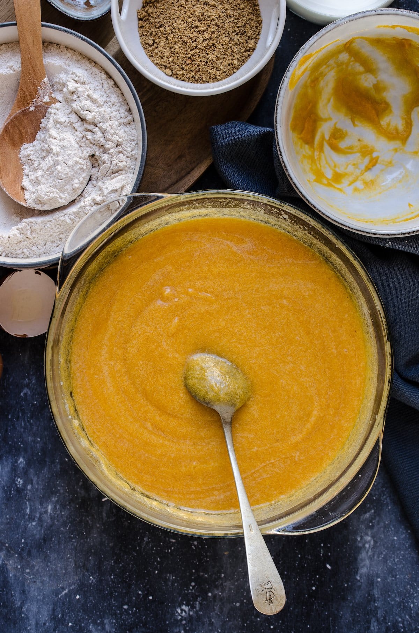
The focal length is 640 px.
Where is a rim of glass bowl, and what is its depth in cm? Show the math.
Position in the image: (379, 387)
Edges: (75, 263), (374, 478)
Apparent size = √((374 − 75)² + (478 − 263)²) = 368 px
Physical size ≈ 26.1 cm
Depth = focal length × physical size ÷ apparent size = 640 × 26.1 ÷ 368 = 45.4 cm
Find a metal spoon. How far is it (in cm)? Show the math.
Position in the image: (226, 402)
Edges: (209, 354), (273, 612)
Apparent size = √((273 − 209)² + (612 − 354)²) = 266 px
Physical size ≈ 18.1 cm
Depth = focal length × physical size ÷ apparent size = 640 × 18.1 ÷ 266 = 43.5 cm
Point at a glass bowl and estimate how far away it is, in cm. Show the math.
Position in the image: (295, 224)
Edges: (85, 219), (354, 508)
Apparent size = √((354 − 85)² + (508 − 219)²) = 395 px
Physical size ≈ 28.3 cm
Depth = focal length × physical size ÷ apparent size = 640 × 28.3 ÷ 395 = 45.9 cm
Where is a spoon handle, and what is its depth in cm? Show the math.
Position in the image: (254, 544)
Edges: (218, 411), (273, 612)
Apparent size = √((273 − 218)² + (612 − 411)²) = 208 px
Physical size ≈ 14.0 cm
Depth = focal length × physical size ÷ apparent size = 640 × 14.0 ÷ 208 = 43.1 cm
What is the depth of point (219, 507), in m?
0.466
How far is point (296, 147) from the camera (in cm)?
47.0
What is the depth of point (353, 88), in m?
0.476
